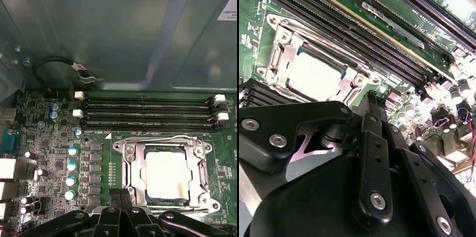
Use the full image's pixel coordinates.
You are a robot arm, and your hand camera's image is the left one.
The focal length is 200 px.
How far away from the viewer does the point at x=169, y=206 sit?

7.2 in

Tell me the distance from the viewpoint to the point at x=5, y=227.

6.5 in

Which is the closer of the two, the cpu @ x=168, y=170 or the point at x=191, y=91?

The cpu @ x=168, y=170

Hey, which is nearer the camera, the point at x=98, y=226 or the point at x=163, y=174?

The point at x=98, y=226

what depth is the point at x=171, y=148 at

7.9 in

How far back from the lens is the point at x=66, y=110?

8.3 in

